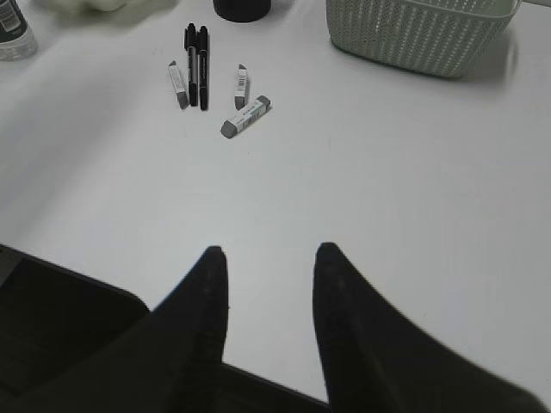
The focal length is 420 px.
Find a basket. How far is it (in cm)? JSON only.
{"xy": [413, 34], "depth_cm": 44.7}
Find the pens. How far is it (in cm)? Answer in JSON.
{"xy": [203, 66], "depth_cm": 48.1}
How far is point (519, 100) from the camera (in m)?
0.466
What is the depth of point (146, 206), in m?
0.383
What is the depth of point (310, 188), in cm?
39.6
